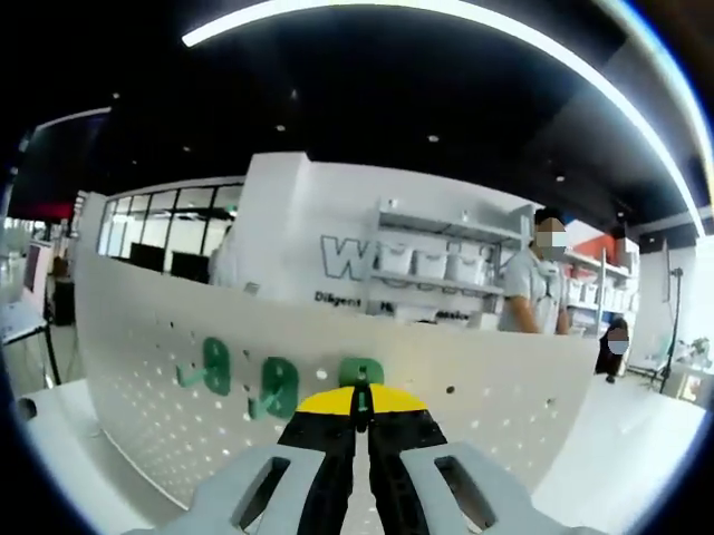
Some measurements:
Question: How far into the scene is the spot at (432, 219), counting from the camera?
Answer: 2.08m

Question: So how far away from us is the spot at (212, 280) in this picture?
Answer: 2.32m

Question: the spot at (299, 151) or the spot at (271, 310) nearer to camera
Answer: the spot at (271, 310)

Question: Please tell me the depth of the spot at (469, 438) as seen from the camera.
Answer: 0.12m

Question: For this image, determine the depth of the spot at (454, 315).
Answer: 2.51m

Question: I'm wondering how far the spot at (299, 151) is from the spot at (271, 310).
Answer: 2.93m

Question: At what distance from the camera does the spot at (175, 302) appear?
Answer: 0.14m

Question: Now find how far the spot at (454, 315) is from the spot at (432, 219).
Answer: 1.14m

